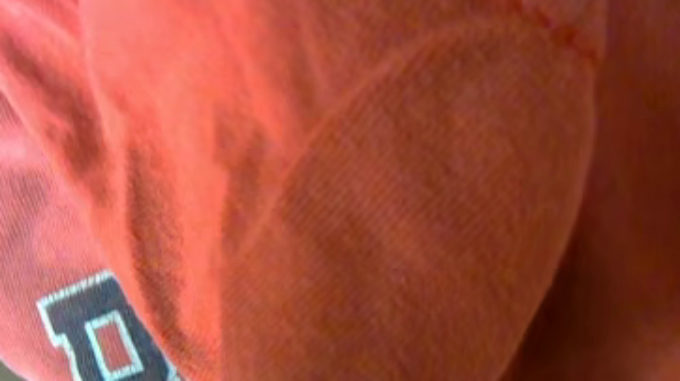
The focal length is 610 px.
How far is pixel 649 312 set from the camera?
8.8 cm

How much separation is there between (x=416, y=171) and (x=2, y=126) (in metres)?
0.08

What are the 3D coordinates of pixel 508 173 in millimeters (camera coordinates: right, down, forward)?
(22, -2, 77)

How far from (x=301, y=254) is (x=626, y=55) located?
0.05 metres

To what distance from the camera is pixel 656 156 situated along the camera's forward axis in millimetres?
85

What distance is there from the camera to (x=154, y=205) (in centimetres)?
10.0

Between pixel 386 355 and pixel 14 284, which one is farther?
pixel 14 284

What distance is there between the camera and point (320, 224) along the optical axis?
0.08m

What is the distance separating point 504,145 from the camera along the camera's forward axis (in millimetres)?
77

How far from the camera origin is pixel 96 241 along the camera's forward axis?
0.11 metres

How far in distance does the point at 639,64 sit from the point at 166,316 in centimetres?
8.2

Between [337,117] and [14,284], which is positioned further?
[14,284]

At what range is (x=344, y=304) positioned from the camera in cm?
8.2

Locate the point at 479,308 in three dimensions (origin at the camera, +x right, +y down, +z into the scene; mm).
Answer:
(19, 16, 80)

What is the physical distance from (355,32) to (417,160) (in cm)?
1.8

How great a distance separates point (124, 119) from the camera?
0.10m

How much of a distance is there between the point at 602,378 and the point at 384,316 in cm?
3.9

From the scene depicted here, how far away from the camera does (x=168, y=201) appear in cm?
9.8

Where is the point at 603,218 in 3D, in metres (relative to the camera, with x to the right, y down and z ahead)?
(0.040, 0.004, 0.088)

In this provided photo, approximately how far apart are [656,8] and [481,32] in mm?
27

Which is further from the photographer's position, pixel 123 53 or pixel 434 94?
pixel 123 53
